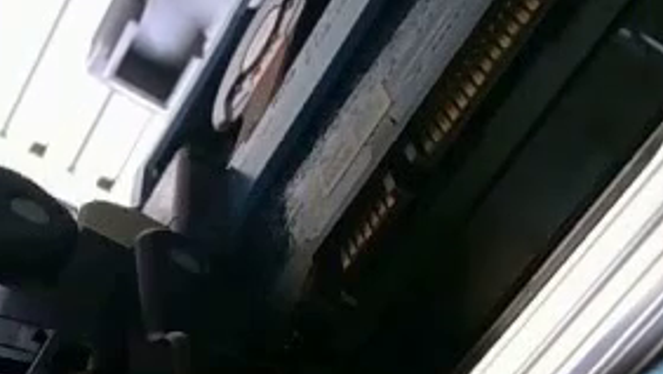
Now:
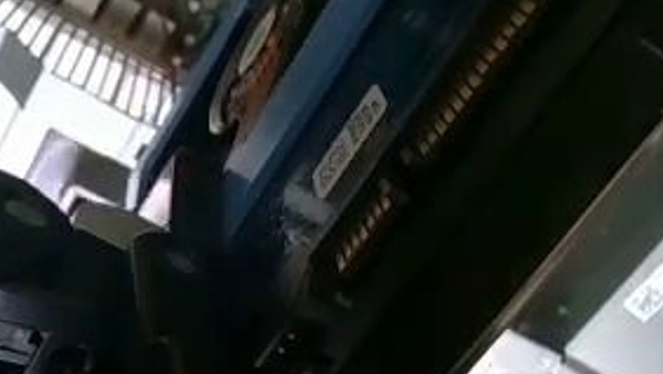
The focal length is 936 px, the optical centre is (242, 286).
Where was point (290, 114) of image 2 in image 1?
moved
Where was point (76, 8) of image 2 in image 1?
out of view
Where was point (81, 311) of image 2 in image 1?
on the gripper
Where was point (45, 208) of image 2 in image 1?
on the gripper
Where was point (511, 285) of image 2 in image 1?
on the gripper
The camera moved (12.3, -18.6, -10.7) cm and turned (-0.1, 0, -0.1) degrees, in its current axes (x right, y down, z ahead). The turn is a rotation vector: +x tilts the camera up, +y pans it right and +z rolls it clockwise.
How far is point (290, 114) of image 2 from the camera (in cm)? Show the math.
In image 1: it moved, so can't triangulate
Estimated depth ≈ 14.0 cm
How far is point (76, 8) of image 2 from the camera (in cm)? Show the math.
In image 1: out of view, so can't triangulate
Estimated depth ≈ 40.9 cm
